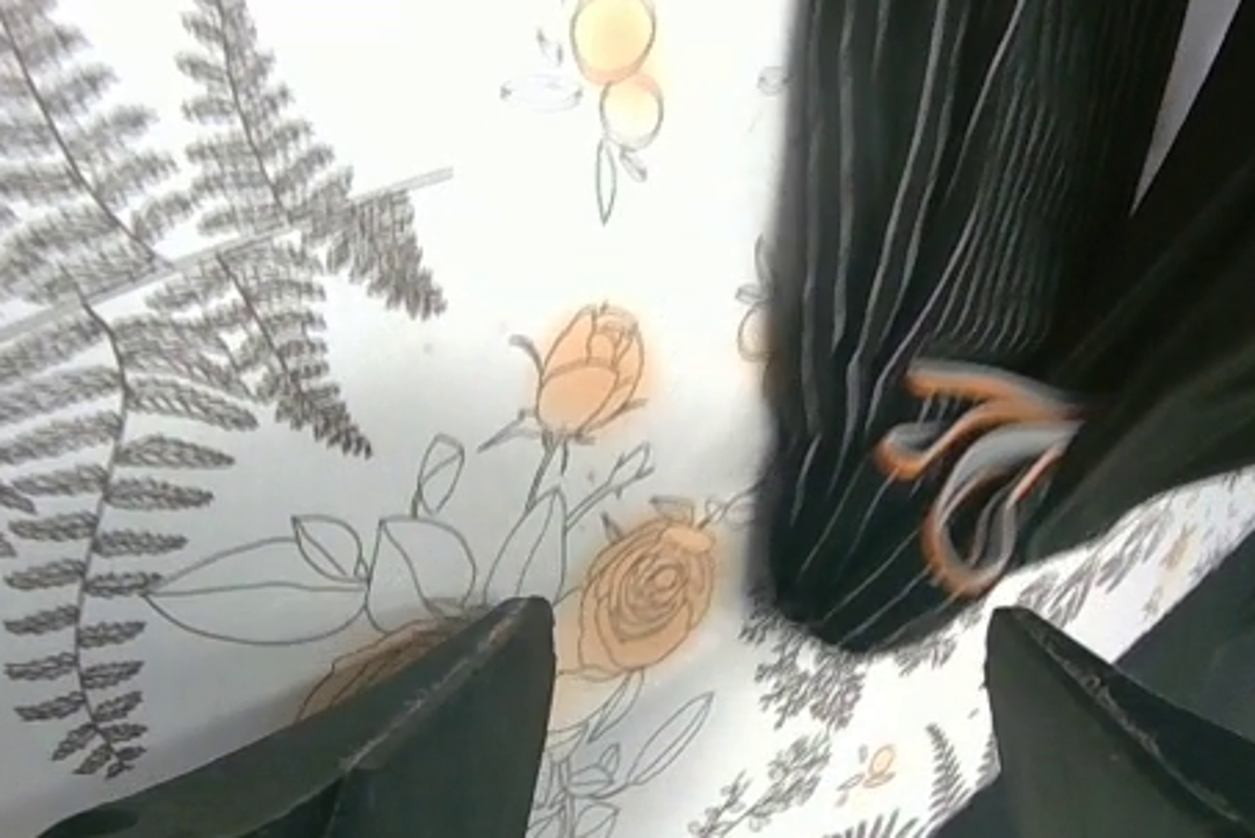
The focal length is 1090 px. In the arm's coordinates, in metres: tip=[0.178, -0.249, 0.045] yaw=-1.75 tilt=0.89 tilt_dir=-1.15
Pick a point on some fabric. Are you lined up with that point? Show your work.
Fabric: pixel (346, 147)
Going straight down, the gripper lands at: (637, 559)
Gap right in the picture ≈ -0.037 m
Gap up in the picture ≈ 0.064 m
Picture right, in the arm's axes = (cos(yaw), sin(yaw)) = (cos(-1.75), sin(-1.75)) = (-0.178, -0.984)
Picture up, in the arm's axes = (-sin(yaw), cos(yaw)) = (0.984, -0.178)
Move = gap right × picture right + gap up × picture up = -0.037 × (-0.178, -0.984) + 0.064 × (0.984, -0.178) = (0.070, 0.025) m
Target = tip + move = (0.178, -0.249) + (0.070, 0.025) = (0.248, -0.224) m
Distance to move = √(0.070² + 0.025²) = 0.074 m
Lined up (within 0.02 m)? 0.074 ≥ 0.02, so no
